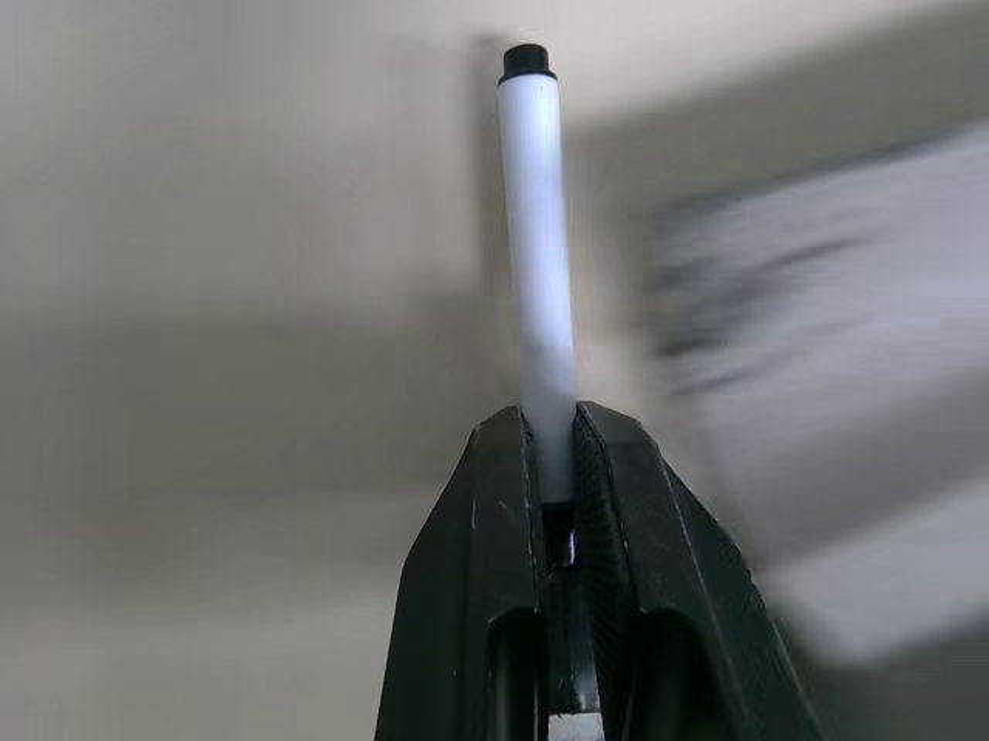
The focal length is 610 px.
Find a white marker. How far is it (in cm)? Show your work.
Location: (527, 88)
Edges: (525, 45), (552, 503)
Size in pixels = √((552 − 525)² + (503 − 45)²) = 459 px
Actual size ≈ 6.7 cm
Depth = focal length × actual size / size in pixels = 610 × 6.7 / 459 = 8.9 cm
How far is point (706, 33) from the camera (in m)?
0.101
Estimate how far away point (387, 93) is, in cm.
10.1
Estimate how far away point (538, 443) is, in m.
0.090
